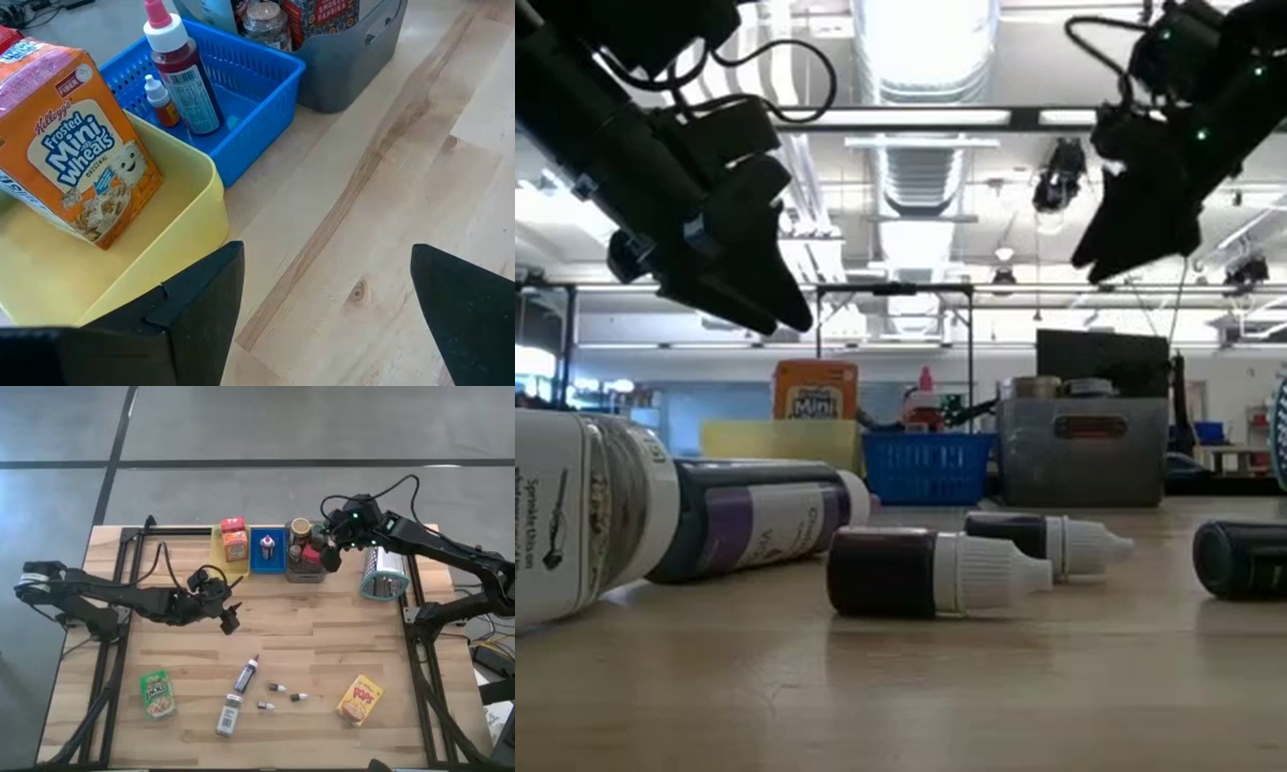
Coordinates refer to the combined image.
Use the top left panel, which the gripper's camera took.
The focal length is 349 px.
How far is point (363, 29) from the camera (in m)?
0.259
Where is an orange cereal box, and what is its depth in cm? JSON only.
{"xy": [63, 150], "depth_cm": 19.6}
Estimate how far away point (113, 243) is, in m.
0.256
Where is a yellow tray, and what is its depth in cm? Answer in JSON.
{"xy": [182, 231], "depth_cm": 19.5}
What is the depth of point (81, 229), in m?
0.225
